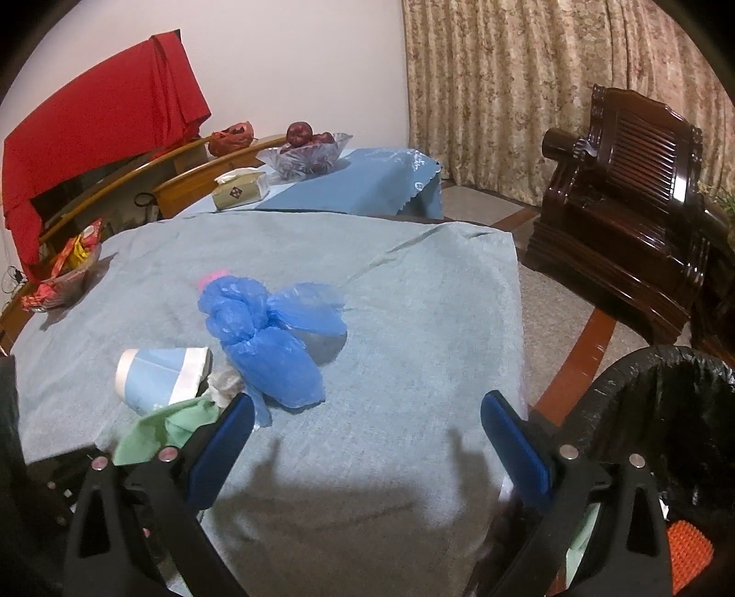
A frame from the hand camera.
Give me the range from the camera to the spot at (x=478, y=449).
5.2 in
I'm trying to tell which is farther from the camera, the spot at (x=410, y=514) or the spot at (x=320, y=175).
the spot at (x=320, y=175)
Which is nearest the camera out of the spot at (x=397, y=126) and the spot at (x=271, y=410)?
the spot at (x=271, y=410)
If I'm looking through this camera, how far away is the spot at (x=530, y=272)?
42.2 in
